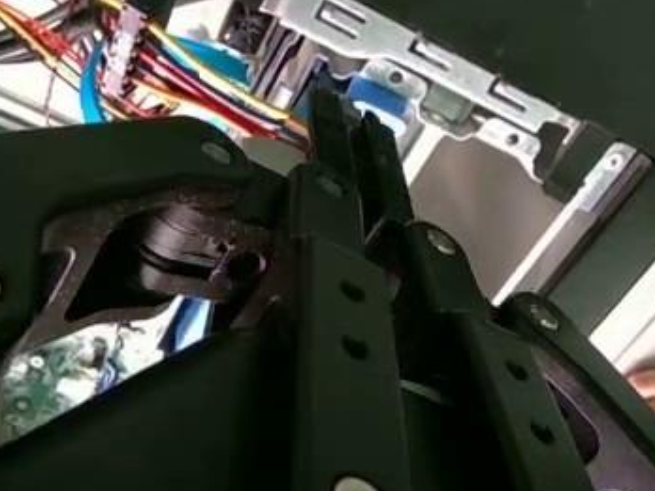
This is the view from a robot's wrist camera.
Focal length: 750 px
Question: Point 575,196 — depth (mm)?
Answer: 193 millimetres

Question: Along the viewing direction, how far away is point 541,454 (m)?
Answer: 0.084 metres

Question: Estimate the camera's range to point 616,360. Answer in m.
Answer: 0.446 metres

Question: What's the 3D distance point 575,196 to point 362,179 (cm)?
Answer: 7.3 centimetres

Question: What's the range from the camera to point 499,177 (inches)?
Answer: 10.7 inches

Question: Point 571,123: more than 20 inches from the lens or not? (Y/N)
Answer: N

